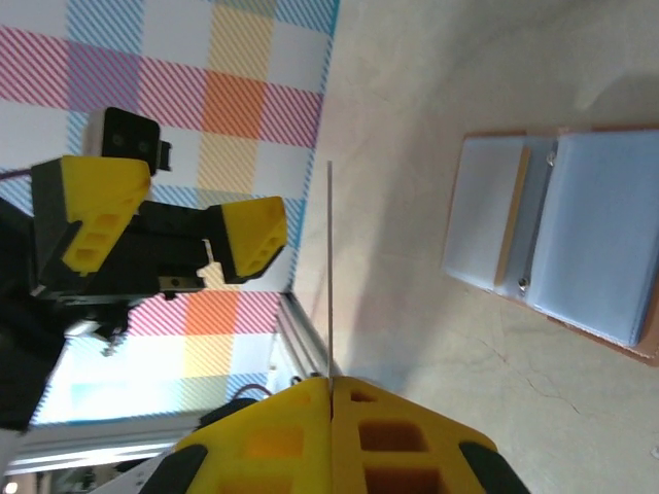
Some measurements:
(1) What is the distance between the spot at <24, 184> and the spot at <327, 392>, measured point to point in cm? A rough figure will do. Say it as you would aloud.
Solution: sixty-one centimetres
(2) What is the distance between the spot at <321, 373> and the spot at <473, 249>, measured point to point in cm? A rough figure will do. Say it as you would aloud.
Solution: thirty centimetres
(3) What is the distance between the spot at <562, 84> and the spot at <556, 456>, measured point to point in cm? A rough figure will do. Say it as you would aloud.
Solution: twenty-one centimetres
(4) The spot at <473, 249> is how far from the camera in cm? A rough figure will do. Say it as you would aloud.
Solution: twenty-eight centimetres
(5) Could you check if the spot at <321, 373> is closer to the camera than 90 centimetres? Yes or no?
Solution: yes
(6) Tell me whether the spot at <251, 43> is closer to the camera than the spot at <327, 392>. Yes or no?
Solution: no
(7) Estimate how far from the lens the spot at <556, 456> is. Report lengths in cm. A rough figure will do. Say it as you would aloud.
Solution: twenty-two centimetres
